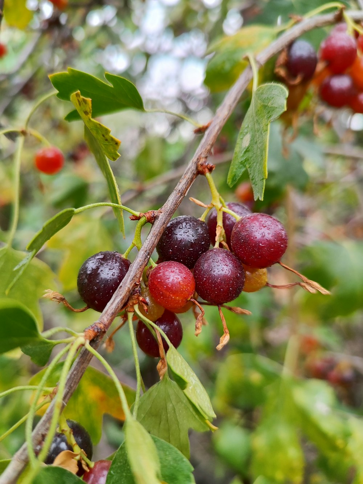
Tell me how far into the scene the berry stem seen at [136, 365] sits, measured from the camera.
It's 88 mm away.
Tell me how far into the scene the red berry seen at [259, 240] sits, measured from the camera.
It's 91 mm away.
Tell me how far into the scene the stem seen at [16, 189] sits, measured from the camera.
It's 123 mm away.
Tell me how far into the scene the green leaf seen at [257, 136] sits, measured from the camera.
It's 97 mm away.
Tell me how far into the scene the small round fruit seen at [101, 278] sits, measured from the camera.
It's 92 mm away.
Tell me how far into the scene the cluster of berries seen at [191, 269] sits, measured from the camera.
It's 99 mm away.
So how far away from us is pixel [2, 328] in this picture?
Maybe 78 mm.
